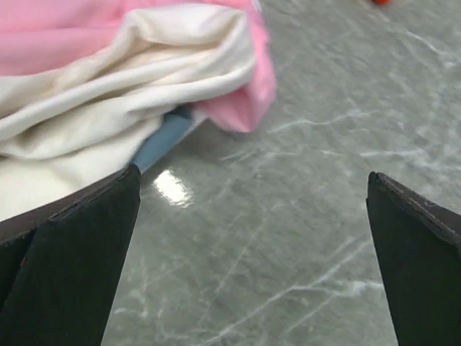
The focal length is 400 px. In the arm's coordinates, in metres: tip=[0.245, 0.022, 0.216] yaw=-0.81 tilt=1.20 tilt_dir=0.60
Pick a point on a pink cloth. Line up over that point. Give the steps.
Pink cloth: at (26, 14)
Spot straight below the gripper: (169, 216)
Error right in the image ≈ -0.100 m
Error up in the image ≈ 0.085 m
Image right, in the arm's axes = (cos(yaw), sin(yaw)) = (cos(-0.81), sin(-0.81)) = (0.689, -0.724)
Image up, in the arm's axes = (-sin(yaw), cos(yaw)) = (0.724, 0.689)
Move = error right × image right + error up × image up = -0.100 × (0.689, -0.724) + 0.085 × (0.724, 0.689) = (-0.007, 0.131) m
Target = tip + move = (0.245, 0.022) + (-0.007, 0.131) = (0.238, 0.153) m
Length of the move = √((-0.007)² + 0.131²) = 0.131 m
Lined up before the move (within 0.02 m)? 0.131 ≥ 0.02, so no
